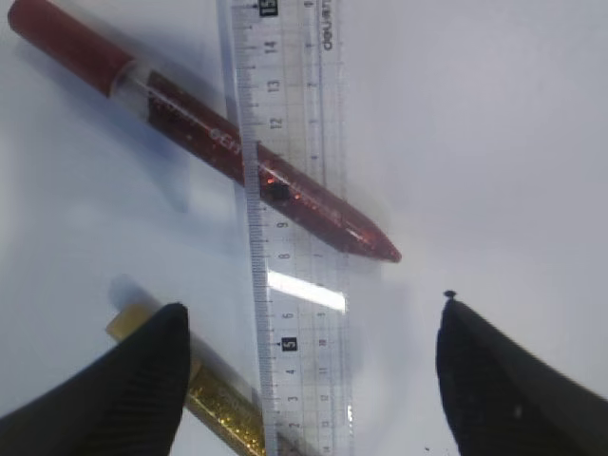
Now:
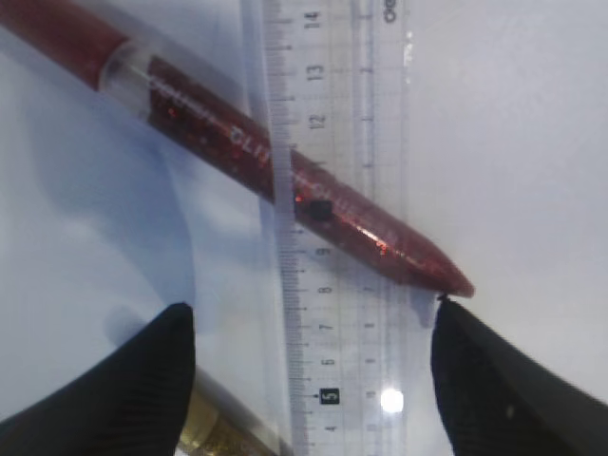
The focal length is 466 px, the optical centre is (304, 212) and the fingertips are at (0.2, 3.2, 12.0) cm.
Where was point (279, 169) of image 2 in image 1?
[248, 160]
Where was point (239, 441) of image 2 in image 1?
[217, 387]
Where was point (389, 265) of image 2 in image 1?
[334, 237]
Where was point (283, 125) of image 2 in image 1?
[250, 125]
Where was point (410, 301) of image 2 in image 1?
[351, 265]
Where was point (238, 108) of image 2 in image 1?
[217, 111]
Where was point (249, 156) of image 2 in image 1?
[224, 149]
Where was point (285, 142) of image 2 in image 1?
[252, 138]
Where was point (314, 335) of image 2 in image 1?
[276, 293]
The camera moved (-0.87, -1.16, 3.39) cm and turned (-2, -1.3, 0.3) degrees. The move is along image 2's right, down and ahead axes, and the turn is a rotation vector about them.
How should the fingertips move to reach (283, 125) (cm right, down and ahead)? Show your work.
Match in image 1: (250, 125)
Lens distortion: small
With the camera's turn undone = (250, 125) rotated by (2, 1.3, -0.3) degrees = (260, 109)
Shift in x = 260 - 283 = -23 px
Pixels from centre = 260 - 304 = -44 px
Depth = (focal length × move right - pixels from centre × move ahead) / shift = (466 × (-0.87) - (-44) × 3.39) / (-23) = (-405.42 - (-149.16)) / (-23) = -256.26 / (-23) = 11.1 cm
Right of the camera = (x - centre x) × depth / focal length = (283 - 304) × 11.1 / 466 = -0.5 cm
Down from the camera = (y - centre y) × depth / focal length = (125 - 212) × 11.1 / 466 = -2.1 cm
From the fingertips = (right, down, depth) - fingertips = (-0.5, -2.1, 11.1) - (0.2, 3.2, 12.0) = (-0.7, -5.3, -0.9) cm
Between the fingers? no
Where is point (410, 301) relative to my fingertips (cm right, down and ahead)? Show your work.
Match in image 1: (351, 265)
Lens distortion: small
With the camera's turn undone = (351, 265) rotated by (2, 1.3, -0.3) degrees = (362, 248)
Shift in y = 248 - 301 = -53 px
Pixels from centre = 248 - 212 = 36 px
Depth = (focal length × move down - pixels from centre × move ahead) / shift = (466 × (-1.16) - 36 × 3.39) / (-53) = (-540.56 - 122.04) / (-53) = -662.6 / (-53) = 12.5 cm
Right of the camera = (x - centre x) × depth / focal length = (410 - 304) × 12.5 / 466 = 2.8 cm
Down from the camera = (y - centre y) × depth / focal length = (301 - 212) × 12.5 / 466 = 2.4 cm
From the fingertips = (right, down, depth) - fingertips = (2.8, 2.4, 12.5) - (0.2, 3.2, 12.0) = (2.6, -0.8, 0.5) cm
Between the fingers? maybe
